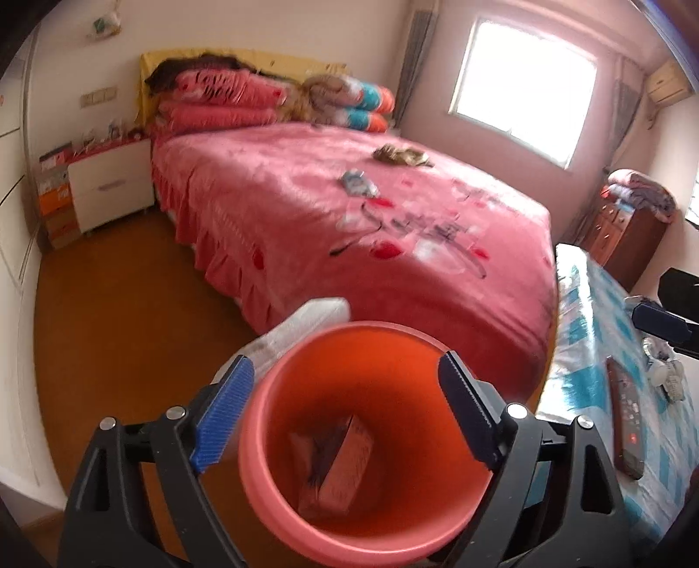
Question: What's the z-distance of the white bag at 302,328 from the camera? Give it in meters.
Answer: Maybe 0.286 m.

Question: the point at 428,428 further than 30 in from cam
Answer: No

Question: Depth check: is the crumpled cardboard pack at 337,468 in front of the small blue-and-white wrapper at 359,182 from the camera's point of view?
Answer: Yes

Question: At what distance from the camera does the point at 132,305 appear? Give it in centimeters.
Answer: It's roughly 77.9 cm from the lens.

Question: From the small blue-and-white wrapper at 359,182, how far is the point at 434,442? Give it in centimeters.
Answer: Around 61.9 cm, point to point.

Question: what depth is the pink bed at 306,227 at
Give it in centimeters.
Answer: The pink bed at 306,227 sits about 49.4 cm away.

